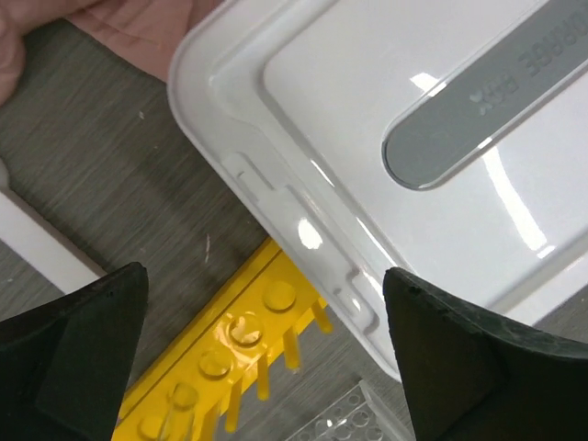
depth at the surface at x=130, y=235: 33 cm.
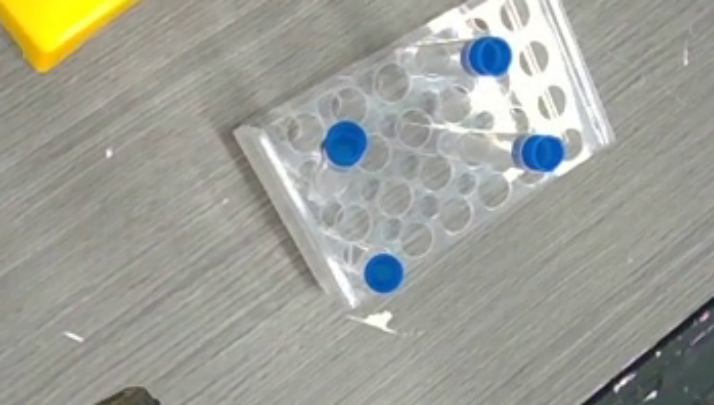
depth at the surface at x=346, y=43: 36 cm.
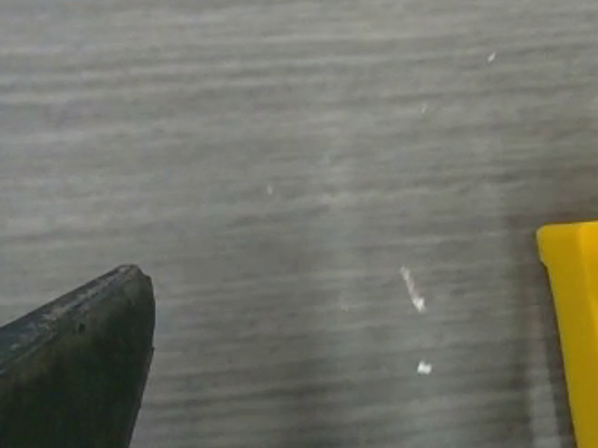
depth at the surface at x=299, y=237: 18 cm.
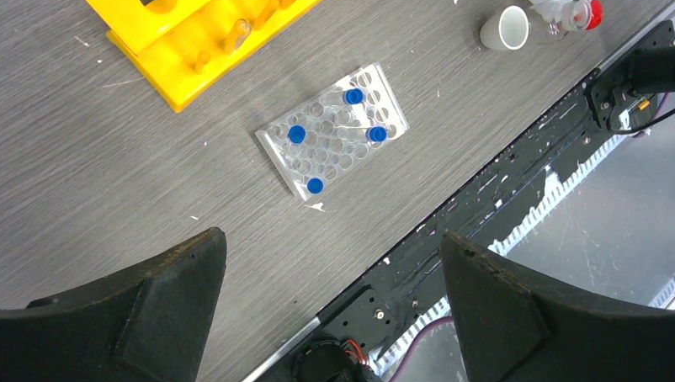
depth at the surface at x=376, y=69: 35 cm.
